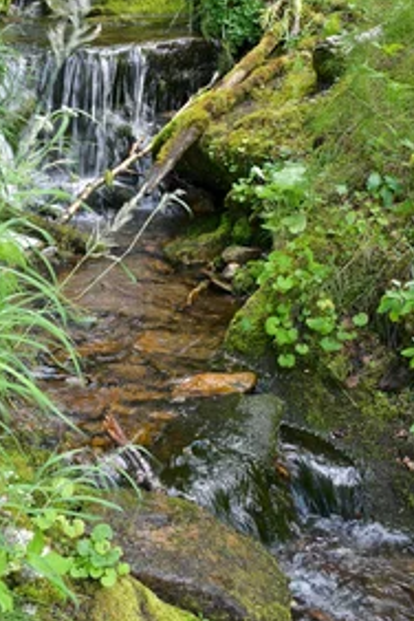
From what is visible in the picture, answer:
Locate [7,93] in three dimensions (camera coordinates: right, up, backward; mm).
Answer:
(-819, 890, -3549)

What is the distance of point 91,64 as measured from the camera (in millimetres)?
7225

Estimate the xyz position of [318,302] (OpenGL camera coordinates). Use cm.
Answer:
(54, 5, -447)

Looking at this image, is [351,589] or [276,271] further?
[276,271]

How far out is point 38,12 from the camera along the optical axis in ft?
27.7

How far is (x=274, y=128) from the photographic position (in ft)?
19.0

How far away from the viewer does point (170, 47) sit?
24.6ft

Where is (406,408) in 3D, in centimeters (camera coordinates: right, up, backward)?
(91, -44, -429)

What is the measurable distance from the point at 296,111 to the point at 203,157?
2.50ft

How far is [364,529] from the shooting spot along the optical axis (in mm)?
3975

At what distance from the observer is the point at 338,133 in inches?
206

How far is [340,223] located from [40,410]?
6.35ft

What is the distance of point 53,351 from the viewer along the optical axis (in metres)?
4.64

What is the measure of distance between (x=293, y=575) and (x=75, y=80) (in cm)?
479

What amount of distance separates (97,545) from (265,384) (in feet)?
6.82

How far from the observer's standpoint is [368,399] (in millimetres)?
4393

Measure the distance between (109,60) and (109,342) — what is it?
3301mm

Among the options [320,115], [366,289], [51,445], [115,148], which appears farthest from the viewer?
[115,148]

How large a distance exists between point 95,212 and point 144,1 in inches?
141

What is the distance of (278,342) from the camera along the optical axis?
4.52 metres

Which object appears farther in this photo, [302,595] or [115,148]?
[115,148]

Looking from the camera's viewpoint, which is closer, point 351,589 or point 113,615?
point 113,615

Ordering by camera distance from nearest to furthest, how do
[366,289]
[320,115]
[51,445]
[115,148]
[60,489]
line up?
[60,489]
[51,445]
[366,289]
[320,115]
[115,148]
